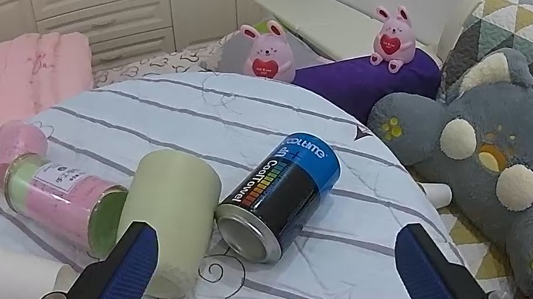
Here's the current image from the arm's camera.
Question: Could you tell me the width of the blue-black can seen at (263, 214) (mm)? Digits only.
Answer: 58

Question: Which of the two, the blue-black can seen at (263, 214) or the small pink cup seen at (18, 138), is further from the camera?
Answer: small pink cup

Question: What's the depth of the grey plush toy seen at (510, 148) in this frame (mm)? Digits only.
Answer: 621

